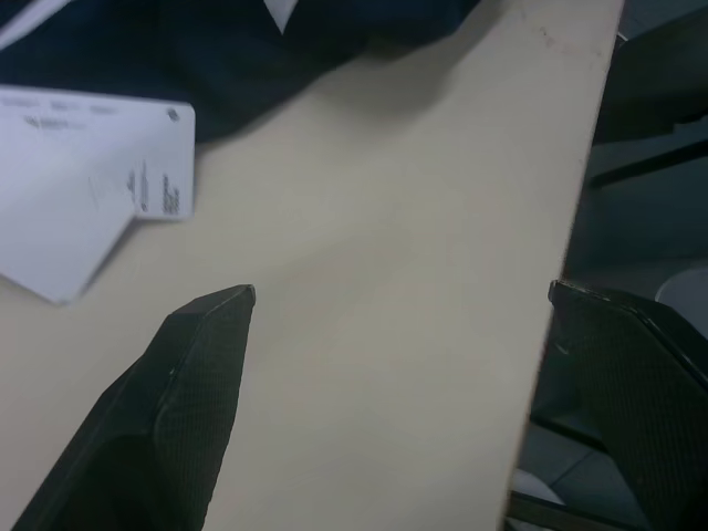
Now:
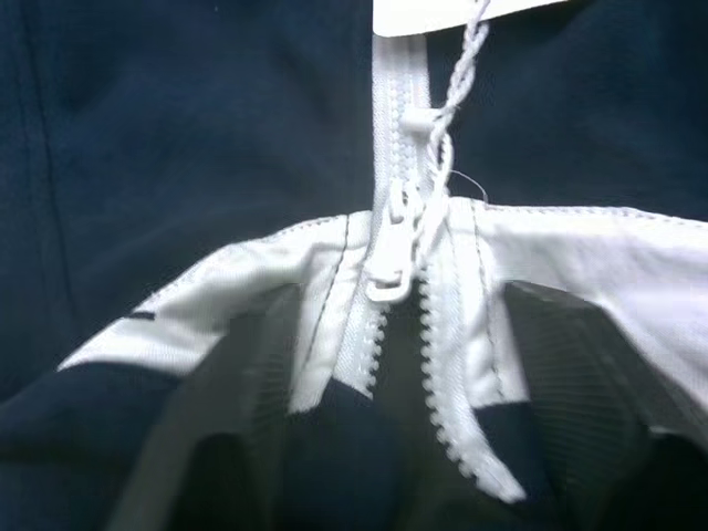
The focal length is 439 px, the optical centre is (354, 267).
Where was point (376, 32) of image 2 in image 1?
out of view
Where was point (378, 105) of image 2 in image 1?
out of view
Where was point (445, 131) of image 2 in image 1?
out of view
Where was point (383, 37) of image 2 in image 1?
out of view
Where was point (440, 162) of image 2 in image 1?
out of view
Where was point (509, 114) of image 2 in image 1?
out of view
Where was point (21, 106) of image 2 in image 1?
out of view
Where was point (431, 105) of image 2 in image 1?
out of view
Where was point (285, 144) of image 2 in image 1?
out of view
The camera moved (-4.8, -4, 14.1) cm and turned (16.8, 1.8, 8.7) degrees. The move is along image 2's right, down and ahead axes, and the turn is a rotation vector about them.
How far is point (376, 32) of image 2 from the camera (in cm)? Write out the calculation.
In image 1: out of view, so can't triangulate
Depth by eye: about 11.1 cm
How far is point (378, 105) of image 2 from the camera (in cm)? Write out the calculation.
In image 1: out of view, so can't triangulate
Depth by eye: about 10.9 cm
